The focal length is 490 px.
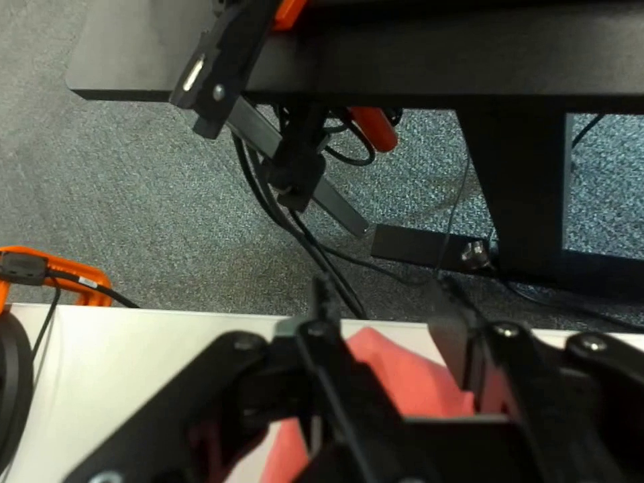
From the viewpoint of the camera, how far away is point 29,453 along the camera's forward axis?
367mm

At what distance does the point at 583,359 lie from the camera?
0.120 m

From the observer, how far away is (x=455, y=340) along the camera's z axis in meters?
0.151

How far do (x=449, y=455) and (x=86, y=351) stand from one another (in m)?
0.353

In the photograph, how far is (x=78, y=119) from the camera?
5.730ft

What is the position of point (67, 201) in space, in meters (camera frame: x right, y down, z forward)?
(-0.878, -0.138, 1.642)

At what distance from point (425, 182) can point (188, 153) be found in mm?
766

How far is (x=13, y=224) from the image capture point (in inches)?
68.28

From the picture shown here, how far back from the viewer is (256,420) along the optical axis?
11.9cm

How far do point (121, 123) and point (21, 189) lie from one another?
0.503m

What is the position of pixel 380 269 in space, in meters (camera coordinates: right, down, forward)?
(0.117, 0.056, 1.005)

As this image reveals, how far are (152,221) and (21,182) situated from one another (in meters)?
0.725

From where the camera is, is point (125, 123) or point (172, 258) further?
point (125, 123)

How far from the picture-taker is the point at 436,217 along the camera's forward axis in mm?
1010

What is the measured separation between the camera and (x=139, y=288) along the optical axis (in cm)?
139.0

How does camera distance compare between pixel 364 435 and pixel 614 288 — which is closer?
pixel 364 435

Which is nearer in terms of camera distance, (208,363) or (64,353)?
(208,363)

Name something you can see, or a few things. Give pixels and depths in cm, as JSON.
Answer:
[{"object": "table", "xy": [126, 376], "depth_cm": 34.8}, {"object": "floor", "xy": [146, 215], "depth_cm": 146.3}]
